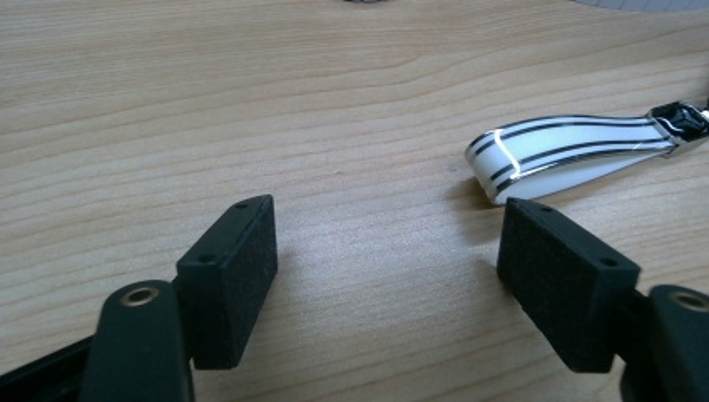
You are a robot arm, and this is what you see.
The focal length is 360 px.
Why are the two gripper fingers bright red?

They aren't red; they're black.

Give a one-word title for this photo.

Gripper

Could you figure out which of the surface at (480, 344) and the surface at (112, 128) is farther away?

It would be the surface at (112, 128).

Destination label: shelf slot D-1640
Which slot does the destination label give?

The label gives slot D-1640.

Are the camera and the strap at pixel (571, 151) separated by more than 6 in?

no

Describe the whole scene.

Two black gripper fingers reach in from the bottom of the view, open and with nothing between them, over a light wood-grain surface. A glossy white looped strap with dark stripes and a shiny metallic end lies on the right. Small parts of other things show at the top edge.

